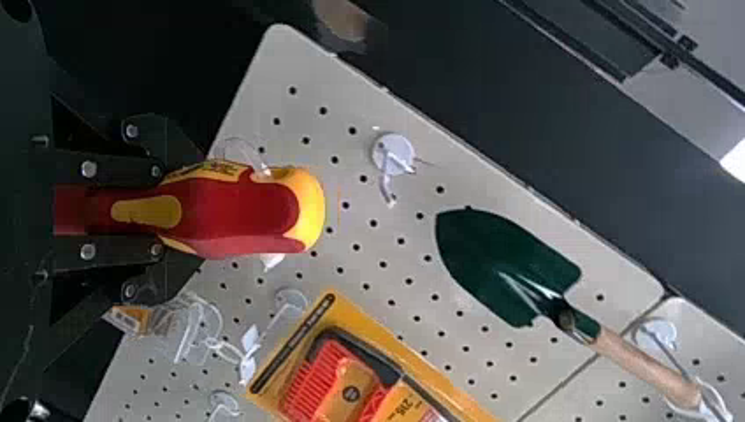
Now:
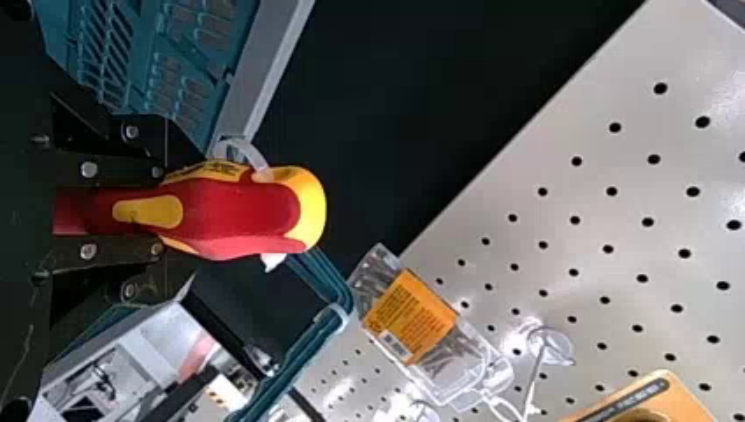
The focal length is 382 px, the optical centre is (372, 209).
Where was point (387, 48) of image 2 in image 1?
[118, 79]
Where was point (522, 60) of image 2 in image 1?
[220, 82]
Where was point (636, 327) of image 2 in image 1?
[340, 270]
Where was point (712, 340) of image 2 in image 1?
[382, 265]
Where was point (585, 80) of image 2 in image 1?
[249, 91]
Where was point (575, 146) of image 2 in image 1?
[258, 140]
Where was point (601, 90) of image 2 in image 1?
[261, 97]
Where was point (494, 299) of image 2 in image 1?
[243, 275]
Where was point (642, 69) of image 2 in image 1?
[279, 81]
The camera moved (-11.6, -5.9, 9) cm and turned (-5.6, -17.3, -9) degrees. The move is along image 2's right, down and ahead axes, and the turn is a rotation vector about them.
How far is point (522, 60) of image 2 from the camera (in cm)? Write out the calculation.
Match in image 1: (220, 82)
Lens distortion: small
Corrected for the turn = (220, 82) rotated by (5.6, 17.3, 9) degrees = (362, 35)
Shift in x = 362 - 522 = -160 px
Pixels from centre = 362 - 372 = -10 px
Depth = (focal length * move right - pixels from centre * move ahead) / shift = (382 * (-11.6) - (-10) * 9) / (-160) = (-4431.2 - (-90)) / (-160) = -4341.2 / (-160) = 27.1 cm
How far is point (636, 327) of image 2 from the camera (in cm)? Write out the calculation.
Match in image 1: (340, 270)
Lens distortion: small
Corrected for the turn = (340, 270) rotated by (5.6, 17.3, 9) degrees = (450, 236)
Shift in x = 450 - 636 = -186 px
Pixels from centre = 450 - 372 = 78 px
Depth = (focal length * move right - pixels from centre * move ahead) / shift = (382 * (-11.6) - 78 * 9) / (-186) = (-4431.2 - 702) / (-186) = -5133.2 / (-186) = 27.6 cm
